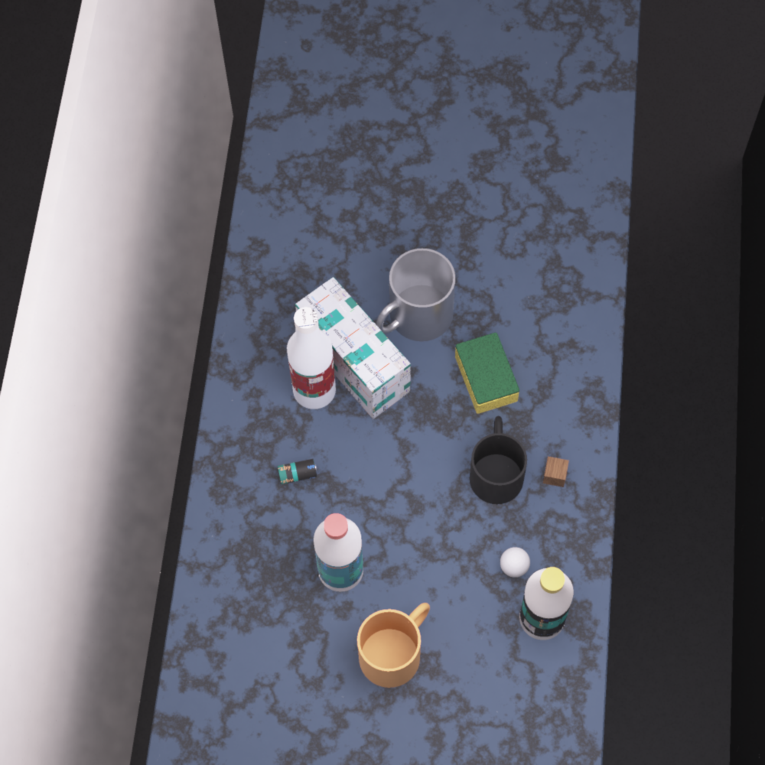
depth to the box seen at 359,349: 2.3 metres.
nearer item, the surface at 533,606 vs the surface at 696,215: The surface at 533,606.
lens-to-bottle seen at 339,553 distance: 2.2 metres.
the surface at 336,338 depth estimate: 2.3 metres.
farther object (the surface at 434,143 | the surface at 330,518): The surface at 434,143.
